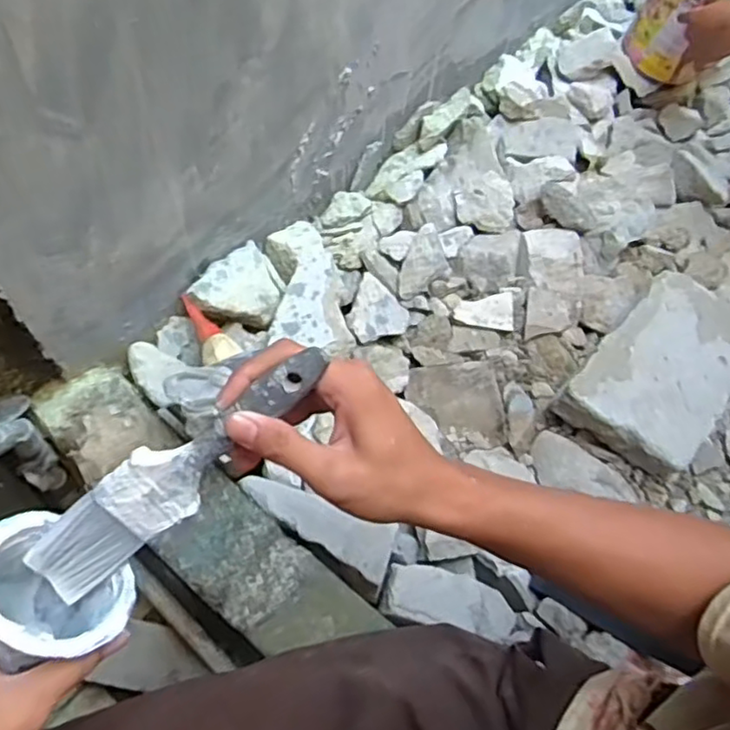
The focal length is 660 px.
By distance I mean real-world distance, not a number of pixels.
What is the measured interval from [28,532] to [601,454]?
2.123 feet

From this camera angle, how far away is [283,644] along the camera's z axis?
0.667 m

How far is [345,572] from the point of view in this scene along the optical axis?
0.709m

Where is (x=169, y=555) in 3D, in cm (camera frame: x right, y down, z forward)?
(-20.2, 19.6, 68.7)

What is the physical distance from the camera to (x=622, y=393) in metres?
0.768

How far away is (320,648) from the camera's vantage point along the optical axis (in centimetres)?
64.8

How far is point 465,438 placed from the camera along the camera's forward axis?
808mm

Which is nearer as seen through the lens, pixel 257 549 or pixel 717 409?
pixel 257 549

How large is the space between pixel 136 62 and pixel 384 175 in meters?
0.496

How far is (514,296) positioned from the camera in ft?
2.948

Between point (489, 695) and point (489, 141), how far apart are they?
80.6 cm

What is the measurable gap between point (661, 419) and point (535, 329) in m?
0.204

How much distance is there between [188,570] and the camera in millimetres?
687

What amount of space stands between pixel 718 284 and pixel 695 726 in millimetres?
684

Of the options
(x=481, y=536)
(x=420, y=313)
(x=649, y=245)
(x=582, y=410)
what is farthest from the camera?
(x=649, y=245)

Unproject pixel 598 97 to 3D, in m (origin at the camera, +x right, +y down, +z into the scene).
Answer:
(0.390, -0.446, 1.085)

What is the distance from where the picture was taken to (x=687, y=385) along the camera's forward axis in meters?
0.786

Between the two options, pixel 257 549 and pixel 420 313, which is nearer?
pixel 257 549

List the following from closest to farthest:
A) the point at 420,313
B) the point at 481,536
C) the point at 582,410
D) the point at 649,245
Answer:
the point at 481,536 → the point at 582,410 → the point at 420,313 → the point at 649,245

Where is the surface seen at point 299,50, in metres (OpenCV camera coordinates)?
(-0.071, -0.339, 0.705)

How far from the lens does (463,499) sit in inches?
15.75

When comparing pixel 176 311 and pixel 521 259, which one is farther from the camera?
pixel 521 259

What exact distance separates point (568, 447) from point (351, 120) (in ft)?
1.668
